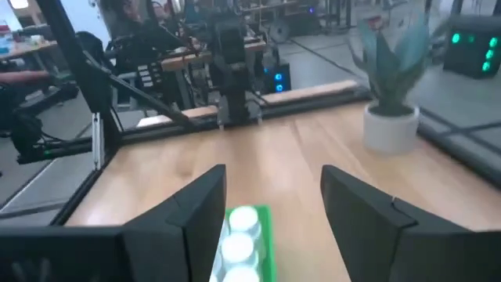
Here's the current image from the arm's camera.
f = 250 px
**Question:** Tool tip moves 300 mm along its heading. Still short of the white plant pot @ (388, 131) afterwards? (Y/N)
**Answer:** Y

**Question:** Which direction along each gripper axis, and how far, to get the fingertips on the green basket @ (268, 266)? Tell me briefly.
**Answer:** Shift 8 mm right, 161 mm down and 106 mm forward.

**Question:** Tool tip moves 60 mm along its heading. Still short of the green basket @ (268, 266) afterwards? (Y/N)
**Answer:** Y

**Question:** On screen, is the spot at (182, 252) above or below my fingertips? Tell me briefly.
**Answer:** In the picture, the spot at (182, 252) is below the fingertips.

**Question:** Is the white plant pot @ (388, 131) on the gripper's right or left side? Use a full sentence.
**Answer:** Relative to the end effector, the white plant pot @ (388, 131) falls on the right.

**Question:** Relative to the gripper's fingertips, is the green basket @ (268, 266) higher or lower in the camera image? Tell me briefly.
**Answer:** In the camera image, the green basket @ (268, 266) appears lower than the gripper's fingertips.

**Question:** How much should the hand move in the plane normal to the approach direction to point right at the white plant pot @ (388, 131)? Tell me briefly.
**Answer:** Go 247 mm right and 95 mm down.

